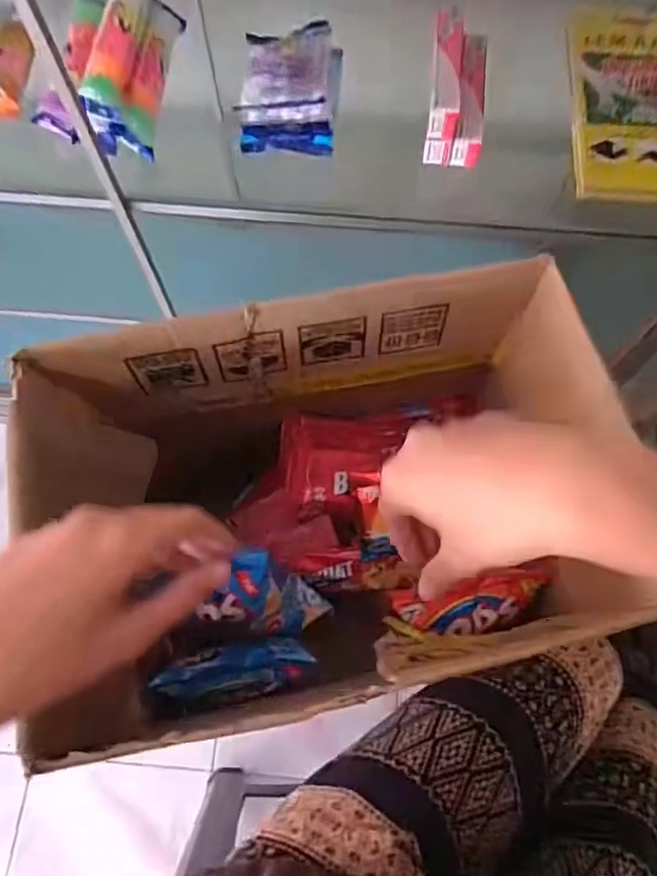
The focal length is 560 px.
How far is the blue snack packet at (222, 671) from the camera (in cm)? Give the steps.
Opposite edges: (147, 684), (317, 661)
Physical span ≈ 13.5 cm
Apparent span = sqrt((317 - 147)^2 + (684 - 661)^2) = 172 px
Distance = focal length * physical span / apparent span = 560 * 13.5 / 172 = 44.0 cm
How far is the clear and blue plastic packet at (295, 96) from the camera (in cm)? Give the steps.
Opposite edges: (318, 19), (318, 156)
Physical span ≈ 14.6 cm
Apparent span = 156 - 19 = 137 px
Distance = focal length * physical span / apparent span = 560 * 14.6 / 137 = 59.7 cm
